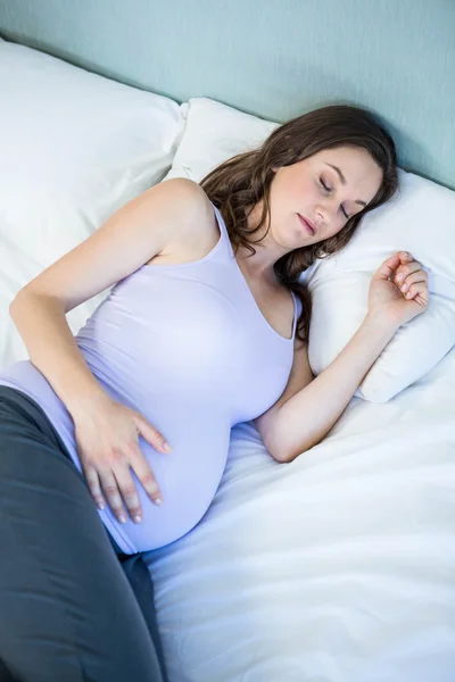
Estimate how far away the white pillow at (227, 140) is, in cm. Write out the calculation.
Edges: (188, 102), (274, 129)
Actual span ≈ 19.8 cm
Span in pixels = √((274 − 188)² + (129 − 102)²) = 90 px
Focal length ≈ 710 px
Depth = focal length × actual span ÷ span in pixels = 710 × 19.8 ÷ 90 = 156.2 cm
